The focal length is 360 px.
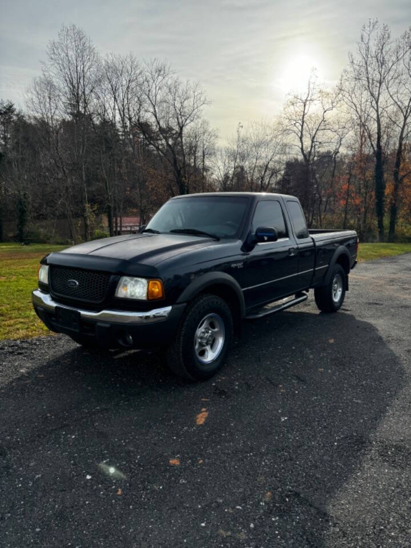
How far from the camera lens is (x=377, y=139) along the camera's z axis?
3219cm

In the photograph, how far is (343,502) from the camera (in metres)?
2.24

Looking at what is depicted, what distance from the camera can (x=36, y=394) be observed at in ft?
11.6

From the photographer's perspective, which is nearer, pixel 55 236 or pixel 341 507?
pixel 341 507

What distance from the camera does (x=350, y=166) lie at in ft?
118

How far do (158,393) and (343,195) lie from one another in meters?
35.6

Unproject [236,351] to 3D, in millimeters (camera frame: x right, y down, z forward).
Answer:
(410, 1026, 4777)

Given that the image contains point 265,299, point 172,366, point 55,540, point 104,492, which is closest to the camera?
point 55,540

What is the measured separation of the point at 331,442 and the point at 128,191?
31940mm

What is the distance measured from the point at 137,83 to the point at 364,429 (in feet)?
111

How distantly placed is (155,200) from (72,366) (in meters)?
29.3

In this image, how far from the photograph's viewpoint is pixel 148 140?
33.2 m

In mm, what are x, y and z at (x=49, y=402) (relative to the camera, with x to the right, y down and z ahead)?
(-1459, 1203, 3389)

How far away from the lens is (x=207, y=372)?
3812 millimetres

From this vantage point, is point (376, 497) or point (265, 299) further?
point (265, 299)

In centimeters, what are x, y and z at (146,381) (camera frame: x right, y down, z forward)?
(-63, 115, 386)

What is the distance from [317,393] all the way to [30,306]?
18.0ft

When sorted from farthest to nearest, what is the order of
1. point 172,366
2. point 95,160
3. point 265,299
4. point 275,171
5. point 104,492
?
point 275,171, point 95,160, point 265,299, point 172,366, point 104,492

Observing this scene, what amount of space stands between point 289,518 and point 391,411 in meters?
1.71

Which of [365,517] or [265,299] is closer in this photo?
[365,517]

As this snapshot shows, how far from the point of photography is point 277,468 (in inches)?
100

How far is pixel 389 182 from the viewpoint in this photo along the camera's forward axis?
33.1 meters

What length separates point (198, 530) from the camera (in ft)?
6.62
